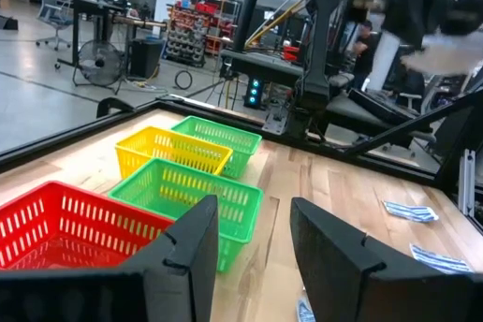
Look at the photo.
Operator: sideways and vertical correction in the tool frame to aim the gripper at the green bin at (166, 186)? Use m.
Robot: 0.100 m to the left, 0.129 m down
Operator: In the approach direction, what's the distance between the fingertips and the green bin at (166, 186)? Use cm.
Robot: 28.7 cm
